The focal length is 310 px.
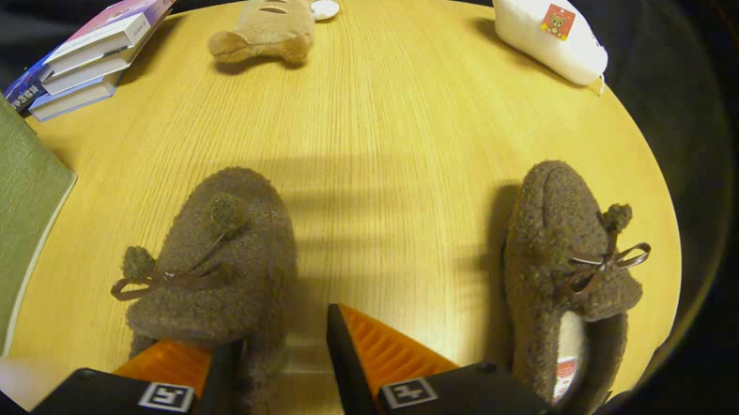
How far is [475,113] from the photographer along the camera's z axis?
286 mm

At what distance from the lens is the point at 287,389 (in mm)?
148

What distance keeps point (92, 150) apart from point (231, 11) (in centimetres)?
40.4

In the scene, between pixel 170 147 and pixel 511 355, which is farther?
pixel 170 147

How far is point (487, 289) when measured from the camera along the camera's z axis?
0.629ft

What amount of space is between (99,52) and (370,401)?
1.463 feet

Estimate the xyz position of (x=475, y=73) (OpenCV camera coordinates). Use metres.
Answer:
(0.141, -0.178, 0.329)

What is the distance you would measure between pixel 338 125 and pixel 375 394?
9.50 inches

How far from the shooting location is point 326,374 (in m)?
0.16

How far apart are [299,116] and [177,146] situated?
0.397 feet

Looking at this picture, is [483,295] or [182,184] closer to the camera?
[483,295]

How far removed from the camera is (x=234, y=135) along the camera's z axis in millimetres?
252

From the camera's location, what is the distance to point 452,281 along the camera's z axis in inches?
7.62

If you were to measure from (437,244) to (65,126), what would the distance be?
481 mm

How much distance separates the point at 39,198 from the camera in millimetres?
163

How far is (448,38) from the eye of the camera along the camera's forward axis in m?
0.38

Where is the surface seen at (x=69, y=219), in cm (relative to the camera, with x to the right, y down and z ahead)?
(-27.7, 2.0, 18.8)

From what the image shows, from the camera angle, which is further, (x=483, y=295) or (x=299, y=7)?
(x=299, y=7)

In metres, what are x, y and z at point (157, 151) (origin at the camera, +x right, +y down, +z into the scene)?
(-0.199, -0.060, 0.238)

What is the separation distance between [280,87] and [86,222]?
25.2 centimetres

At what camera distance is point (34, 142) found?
145mm
